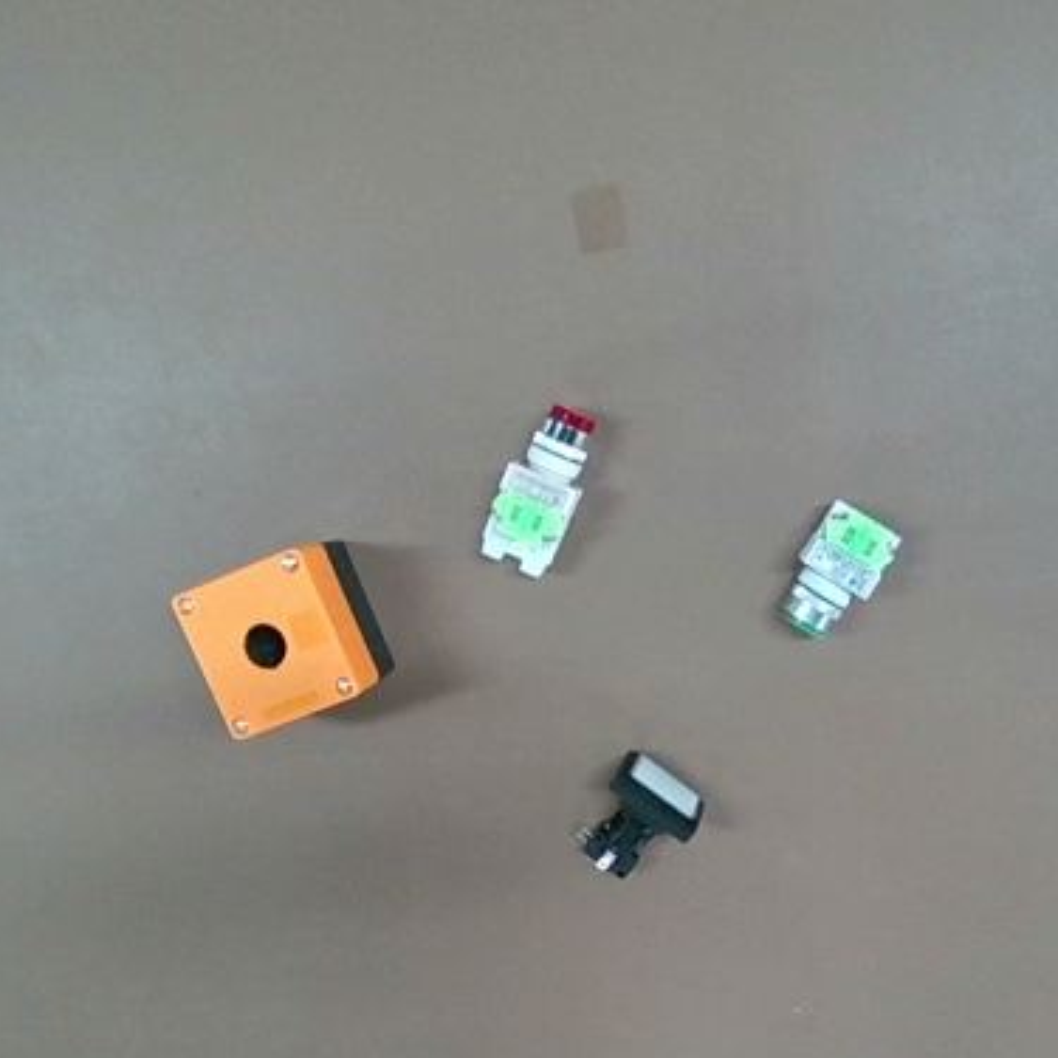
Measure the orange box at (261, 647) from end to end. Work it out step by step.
True size ≈ 8.7 cm
Opposite edges: (204, 671), (368, 603)
Size in the image = sqrt((368 - 204)^2 + (671 - 603)^2) = 178 px
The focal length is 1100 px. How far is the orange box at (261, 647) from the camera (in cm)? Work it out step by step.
Depth = focal length * true size / size in the image = 1100 * 8.7 / 178 = 53.8 cm
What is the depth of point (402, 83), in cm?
52.5
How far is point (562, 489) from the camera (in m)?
0.538
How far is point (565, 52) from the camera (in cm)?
51.7
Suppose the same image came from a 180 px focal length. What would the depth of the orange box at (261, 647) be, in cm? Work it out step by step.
Depth = focal length * true size / size in the image = 180 * 8.7 / 178 = 8.8 cm
